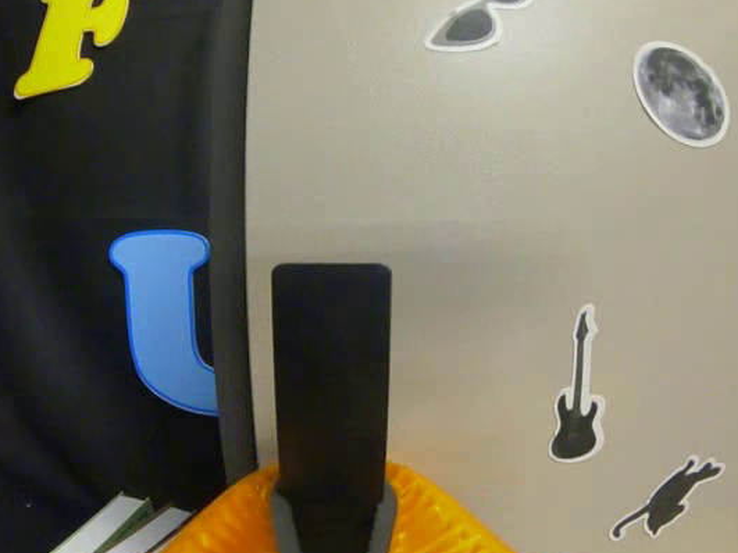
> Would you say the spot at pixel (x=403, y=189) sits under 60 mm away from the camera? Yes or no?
no
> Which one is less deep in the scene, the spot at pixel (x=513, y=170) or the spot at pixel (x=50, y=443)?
The spot at pixel (x=513, y=170) is nearer.
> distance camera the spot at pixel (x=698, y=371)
130 mm.
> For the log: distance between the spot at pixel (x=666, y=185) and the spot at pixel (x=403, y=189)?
approx 93 mm
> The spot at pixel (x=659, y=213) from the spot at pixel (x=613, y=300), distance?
Just about 38 mm.
